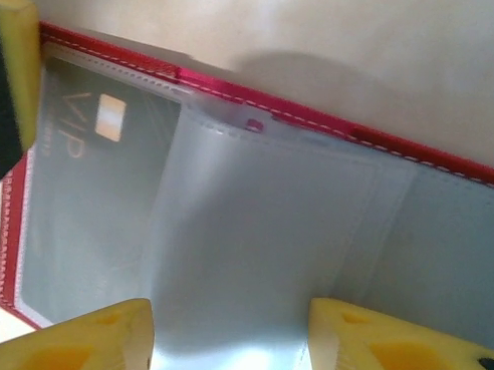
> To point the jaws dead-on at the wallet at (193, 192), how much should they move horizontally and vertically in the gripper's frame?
9 millimetres to the left, 28 millimetres up
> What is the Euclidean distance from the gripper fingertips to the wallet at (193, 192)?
approx. 31 millimetres
